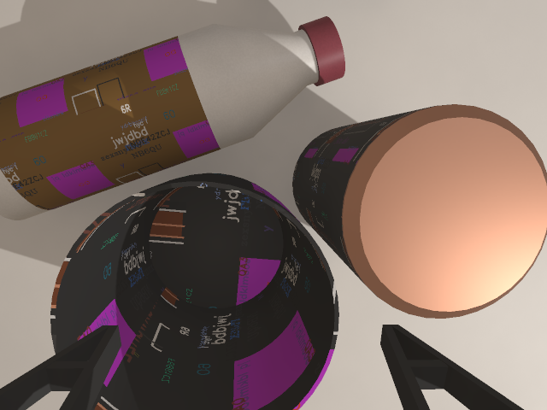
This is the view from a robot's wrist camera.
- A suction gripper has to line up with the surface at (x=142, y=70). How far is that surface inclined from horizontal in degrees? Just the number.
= 29
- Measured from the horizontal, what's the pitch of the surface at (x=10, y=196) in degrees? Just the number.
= 38
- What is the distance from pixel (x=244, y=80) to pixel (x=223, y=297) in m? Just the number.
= 0.126
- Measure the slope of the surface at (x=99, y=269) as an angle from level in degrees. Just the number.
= 89
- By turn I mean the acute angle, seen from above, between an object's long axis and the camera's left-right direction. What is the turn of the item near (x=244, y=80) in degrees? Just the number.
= 20
